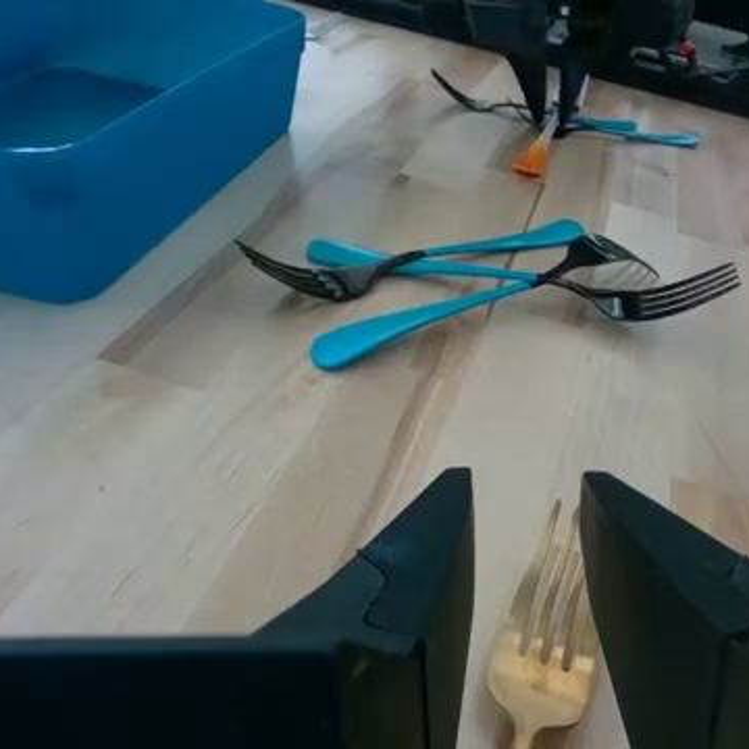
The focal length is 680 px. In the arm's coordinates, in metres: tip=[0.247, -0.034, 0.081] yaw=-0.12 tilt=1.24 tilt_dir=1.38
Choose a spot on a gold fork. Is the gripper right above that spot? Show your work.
Gold fork: at (539, 612)
Where the gripper would land: (434, 744)
Offset right in the picture ~ 0.030 m
Offset up in the picture ~ 0.040 m
Picture right, in the arm's axes = (cos(yaw), sin(yaw)) = (cos(-0.12), sin(-0.12)) = (0.993, -0.120)
Picture up, in the arm's axes = (-sin(yaw), cos(yaw)) = (0.120, 0.993)
Move = offset right * picture right + offset up * picture up = 0.030 * (0.993, -0.120) + 0.040 * (0.120, 0.993) = (0.035, 0.036) m
Target = tip + move = (0.247, -0.034) + (0.035, 0.036) = (0.282, 0.002) m
Length of the move = sqrt(0.035**2 + 0.036**2) = 0.050 m
Lined up (within 0.02 m)? 0.050 >= 0.02, so no
